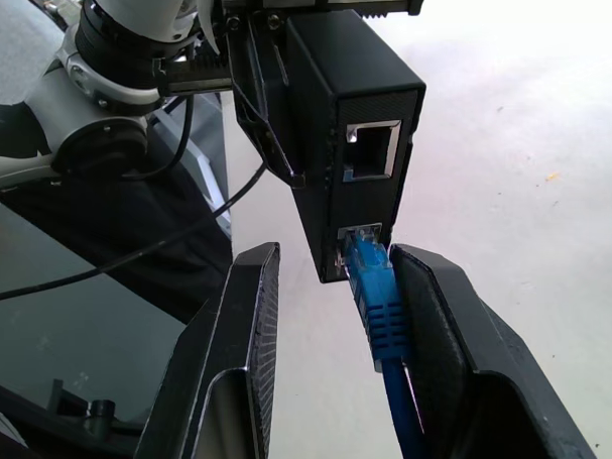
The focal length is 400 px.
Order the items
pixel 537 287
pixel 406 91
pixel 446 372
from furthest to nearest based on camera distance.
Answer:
pixel 537 287, pixel 406 91, pixel 446 372

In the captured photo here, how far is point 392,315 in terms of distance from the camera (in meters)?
0.086

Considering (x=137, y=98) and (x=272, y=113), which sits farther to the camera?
(x=137, y=98)

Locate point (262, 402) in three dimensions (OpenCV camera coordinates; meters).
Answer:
(-0.007, 0.029, 0.067)

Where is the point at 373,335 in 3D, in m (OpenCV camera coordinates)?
(0.015, 0.023, 0.086)

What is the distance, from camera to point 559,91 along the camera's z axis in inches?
10.27

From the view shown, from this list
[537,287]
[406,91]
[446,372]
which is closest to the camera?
[446,372]

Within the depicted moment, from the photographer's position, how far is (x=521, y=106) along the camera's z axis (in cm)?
27.2

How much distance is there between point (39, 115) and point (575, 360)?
1.032 ft

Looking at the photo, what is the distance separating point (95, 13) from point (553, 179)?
0.268 meters

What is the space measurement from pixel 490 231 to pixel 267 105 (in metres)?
0.172

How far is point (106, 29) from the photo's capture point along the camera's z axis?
0.209 metres

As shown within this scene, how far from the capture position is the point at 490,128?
0.908 feet

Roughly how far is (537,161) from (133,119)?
25.3 cm

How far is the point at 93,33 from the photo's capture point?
0.212 metres

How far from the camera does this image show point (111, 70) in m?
0.224

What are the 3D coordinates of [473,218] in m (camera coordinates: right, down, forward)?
(0.102, -0.007, 0.243)

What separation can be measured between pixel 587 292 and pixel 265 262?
17.9 centimetres

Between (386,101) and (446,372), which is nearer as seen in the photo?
(446,372)

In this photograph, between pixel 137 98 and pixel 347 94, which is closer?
pixel 347 94

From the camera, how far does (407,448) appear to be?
0.073m

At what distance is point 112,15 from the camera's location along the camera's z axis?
0.203 metres

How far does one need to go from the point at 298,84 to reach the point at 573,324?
0.169 metres
